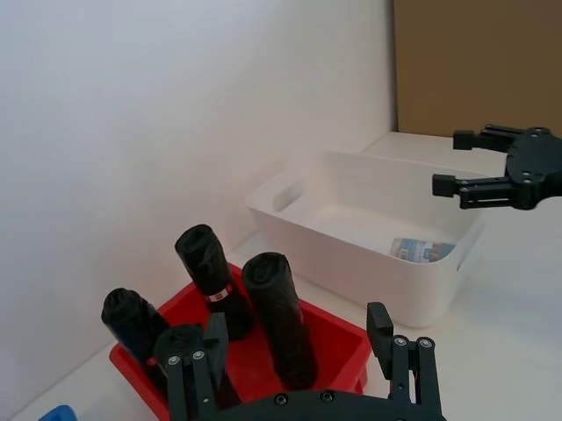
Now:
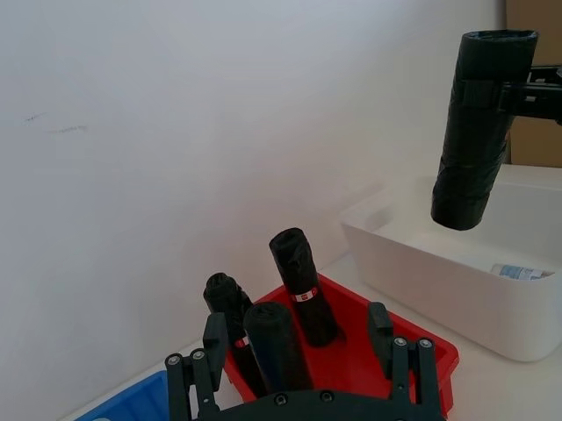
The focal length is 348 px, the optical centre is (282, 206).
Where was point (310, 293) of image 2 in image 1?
[224, 291]
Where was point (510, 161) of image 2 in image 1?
[398, 129]
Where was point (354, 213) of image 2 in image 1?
[261, 195]
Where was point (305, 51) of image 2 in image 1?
[196, 15]
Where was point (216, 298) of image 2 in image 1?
[118, 321]
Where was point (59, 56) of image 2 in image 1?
out of view
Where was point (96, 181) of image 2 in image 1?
out of view
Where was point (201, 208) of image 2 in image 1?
[86, 206]
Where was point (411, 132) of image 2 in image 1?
[311, 104]
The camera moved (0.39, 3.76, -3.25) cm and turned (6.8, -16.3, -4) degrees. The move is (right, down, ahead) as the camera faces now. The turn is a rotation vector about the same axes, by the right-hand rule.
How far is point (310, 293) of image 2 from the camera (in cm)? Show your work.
Match in image 1: (224, 291)
Lens distortion: small
With the camera's turn undone = (224, 291) rotated by (-6.8, 16.3, 4) degrees = (316, 335)
Shift in y = 335 - 293 = 42 px
Pixels from centre = 335 - 206 = 129 px
Depth = (focal length * move down - pixels from centre * move ahead) / shift = (348 * 3.76 - 129 * (-3.25)) / 42 = (1308.48 - (-419.25)) / 42 = 1727.73 / 42 = 41.1 cm
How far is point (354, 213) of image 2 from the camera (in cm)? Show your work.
Match in image 1: (261, 195)
Lens distortion: small
With the camera's turn undone = (261, 195) rotated by (-6.8, 16.3, 4) degrees = (361, 239)
Shift in y = 239 - 213 = 26 px
Pixels from centre = 239 - 206 = 33 px
Depth = (focal length * move down - pixels from centre * move ahead) / shift = (348 * 3.76 - 33 * (-3.25)) / 26 = (1308.48 - (-107.25)) / 26 = 1415.73 / 26 = 54.5 cm
